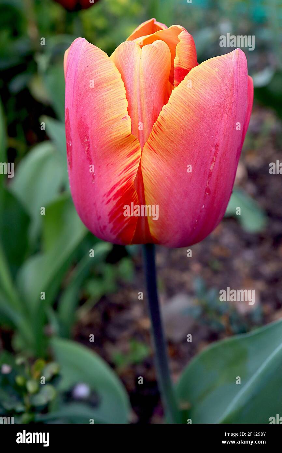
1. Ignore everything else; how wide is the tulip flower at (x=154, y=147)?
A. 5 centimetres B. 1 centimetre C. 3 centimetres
A
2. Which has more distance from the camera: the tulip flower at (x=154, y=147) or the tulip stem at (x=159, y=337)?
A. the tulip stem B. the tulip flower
A
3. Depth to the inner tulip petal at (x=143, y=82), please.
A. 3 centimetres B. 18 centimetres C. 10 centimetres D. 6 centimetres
B
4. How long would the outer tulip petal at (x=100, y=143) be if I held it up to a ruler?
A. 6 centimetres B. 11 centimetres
A
